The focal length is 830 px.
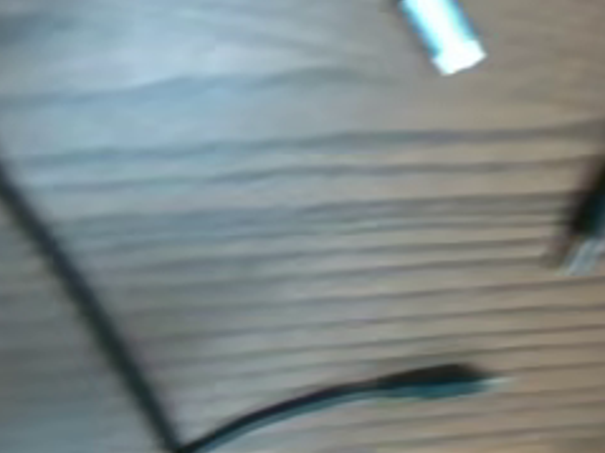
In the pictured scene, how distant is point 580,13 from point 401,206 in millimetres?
90

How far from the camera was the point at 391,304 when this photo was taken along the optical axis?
260 mm

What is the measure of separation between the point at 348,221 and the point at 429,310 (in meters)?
0.04

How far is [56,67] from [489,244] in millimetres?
142

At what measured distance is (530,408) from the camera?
285 millimetres

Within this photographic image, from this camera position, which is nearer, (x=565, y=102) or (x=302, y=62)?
(x=302, y=62)

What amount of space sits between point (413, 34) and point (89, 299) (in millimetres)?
122

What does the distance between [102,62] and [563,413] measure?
196 mm

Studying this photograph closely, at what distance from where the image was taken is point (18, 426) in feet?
0.74

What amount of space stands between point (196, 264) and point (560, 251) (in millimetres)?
127

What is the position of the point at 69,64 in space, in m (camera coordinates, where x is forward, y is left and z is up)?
(0.220, 0.059, 0.041)

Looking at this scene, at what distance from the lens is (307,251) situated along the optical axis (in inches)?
9.77

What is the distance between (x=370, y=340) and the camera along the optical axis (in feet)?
0.85

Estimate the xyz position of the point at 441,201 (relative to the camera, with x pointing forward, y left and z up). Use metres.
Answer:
(0.261, -0.045, 0.008)

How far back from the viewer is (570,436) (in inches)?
11.51

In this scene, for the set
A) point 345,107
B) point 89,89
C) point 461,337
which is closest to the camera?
point 89,89

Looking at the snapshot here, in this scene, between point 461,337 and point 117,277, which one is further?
point 461,337

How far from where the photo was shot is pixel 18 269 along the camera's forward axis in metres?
0.22

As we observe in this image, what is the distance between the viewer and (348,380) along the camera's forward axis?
0.847ft

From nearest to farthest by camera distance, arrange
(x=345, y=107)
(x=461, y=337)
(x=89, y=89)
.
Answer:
1. (x=89, y=89)
2. (x=345, y=107)
3. (x=461, y=337)

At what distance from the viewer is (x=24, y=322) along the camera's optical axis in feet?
0.73

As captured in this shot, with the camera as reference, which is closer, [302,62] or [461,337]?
[302,62]

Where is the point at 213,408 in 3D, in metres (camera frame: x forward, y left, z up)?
(0.244, 0.026, -0.054)
